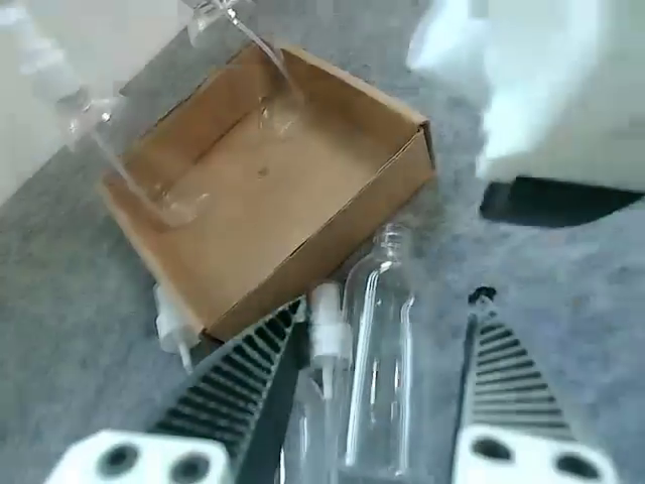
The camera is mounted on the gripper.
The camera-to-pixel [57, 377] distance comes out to 0.282 m.
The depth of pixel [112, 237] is 0.326 m.
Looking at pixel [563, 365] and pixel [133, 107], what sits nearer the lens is pixel [563, 365].
